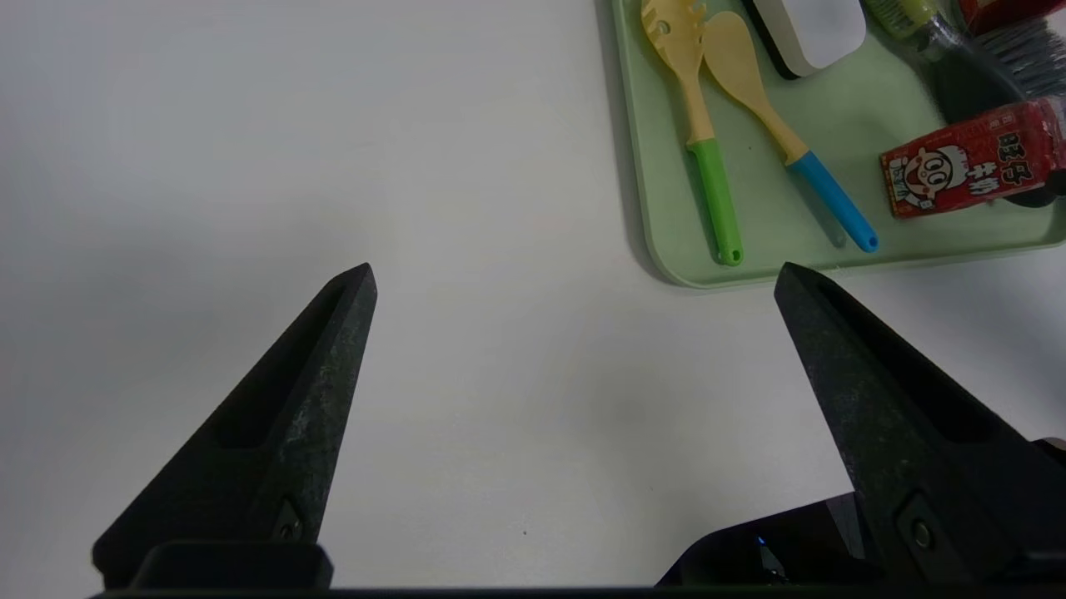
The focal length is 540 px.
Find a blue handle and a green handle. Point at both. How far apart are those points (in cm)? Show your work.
Blue handle: at (809, 165), depth ~ 33.8 cm
Green handle: at (704, 148), depth ~ 31.8 cm
Gap in the image plane ~ 7.3 cm
Depth gap = 33.8 - 31.8 = 2.0 cm
Total distance = sqrt(gap in the image plane**2 + depth gap**2) = sqrt(7.3**2 + 2.0**2) = 7.6 cm
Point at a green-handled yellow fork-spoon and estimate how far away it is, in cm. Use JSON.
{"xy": [679, 26], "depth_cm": 32.2}
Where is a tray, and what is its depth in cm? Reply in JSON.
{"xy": [856, 109], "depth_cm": 37.0}
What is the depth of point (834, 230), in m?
0.355
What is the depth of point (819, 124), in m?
0.360
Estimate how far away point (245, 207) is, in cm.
26.0
